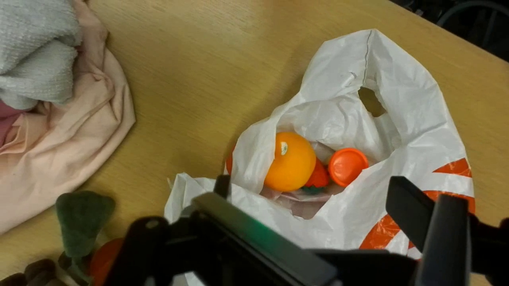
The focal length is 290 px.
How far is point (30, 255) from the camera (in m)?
0.39
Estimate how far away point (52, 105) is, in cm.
38.1
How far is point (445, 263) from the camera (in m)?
0.08
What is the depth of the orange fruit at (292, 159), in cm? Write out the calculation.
Actual size ≈ 7.0 cm
Opposite edges: (285, 191), (299, 135)
Apparent size = √((299 − 285)² + (191 − 135)²) = 58 px
Depth = focal length × actual size ÷ apparent size = 290 × 7.0 ÷ 58 = 35.0 cm
